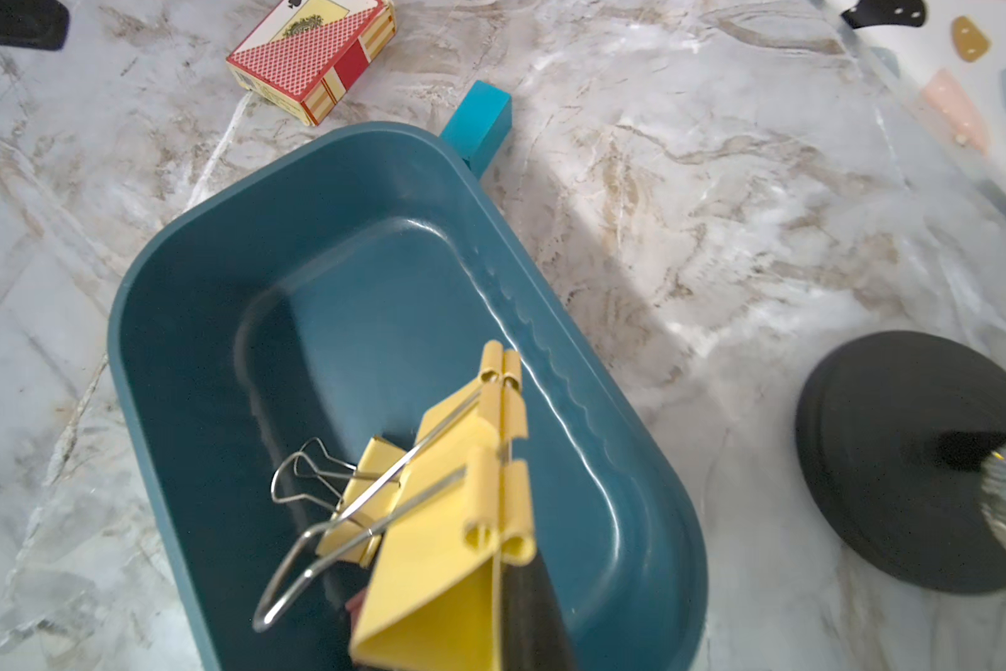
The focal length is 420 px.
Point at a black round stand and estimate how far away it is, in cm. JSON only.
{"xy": [905, 403], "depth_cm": 20.0}
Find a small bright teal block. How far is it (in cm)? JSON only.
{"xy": [477, 128], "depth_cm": 24.6}
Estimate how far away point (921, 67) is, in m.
0.28
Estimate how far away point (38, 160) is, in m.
0.28
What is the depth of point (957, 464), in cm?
18.6
